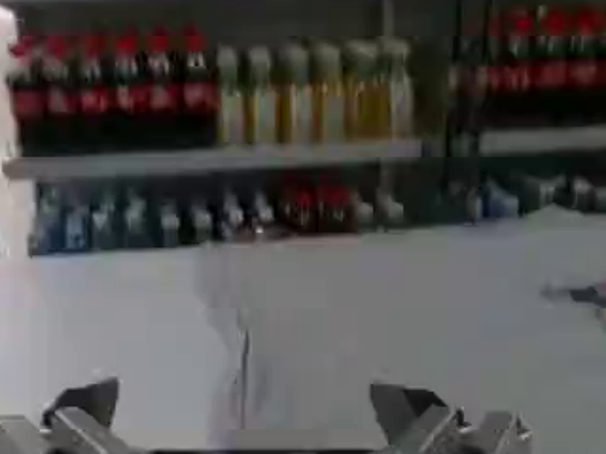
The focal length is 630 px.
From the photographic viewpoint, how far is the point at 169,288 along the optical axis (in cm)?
50.7

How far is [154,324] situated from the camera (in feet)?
1.46

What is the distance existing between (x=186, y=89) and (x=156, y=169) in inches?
6.99

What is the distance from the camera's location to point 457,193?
133.1 cm

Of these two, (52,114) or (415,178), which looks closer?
(52,114)

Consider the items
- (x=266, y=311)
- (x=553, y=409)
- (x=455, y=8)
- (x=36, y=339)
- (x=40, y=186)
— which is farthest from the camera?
(x=40, y=186)

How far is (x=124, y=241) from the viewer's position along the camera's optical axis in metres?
1.35

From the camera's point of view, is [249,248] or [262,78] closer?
[249,248]

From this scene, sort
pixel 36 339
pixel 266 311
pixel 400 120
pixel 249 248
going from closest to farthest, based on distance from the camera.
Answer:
pixel 36 339 < pixel 266 311 < pixel 249 248 < pixel 400 120

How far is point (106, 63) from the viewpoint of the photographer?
1263 mm

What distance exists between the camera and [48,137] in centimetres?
127.1

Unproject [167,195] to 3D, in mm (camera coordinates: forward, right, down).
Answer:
(1530, -340, -78)

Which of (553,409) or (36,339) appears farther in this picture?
(36,339)

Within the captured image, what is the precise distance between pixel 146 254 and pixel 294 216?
0.84 meters

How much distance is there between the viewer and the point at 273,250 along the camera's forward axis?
0.59 meters

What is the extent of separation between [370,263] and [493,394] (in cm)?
20.3

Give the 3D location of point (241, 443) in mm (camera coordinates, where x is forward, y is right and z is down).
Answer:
(321, -33, 113)

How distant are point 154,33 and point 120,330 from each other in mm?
1259

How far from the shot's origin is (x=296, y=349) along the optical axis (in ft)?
1.37

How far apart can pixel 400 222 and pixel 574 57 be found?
1.649ft

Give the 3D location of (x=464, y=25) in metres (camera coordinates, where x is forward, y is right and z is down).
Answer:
(1.223, 0.293, -0.374)

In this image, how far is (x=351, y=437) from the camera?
1.088 feet

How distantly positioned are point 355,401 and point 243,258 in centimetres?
23.9
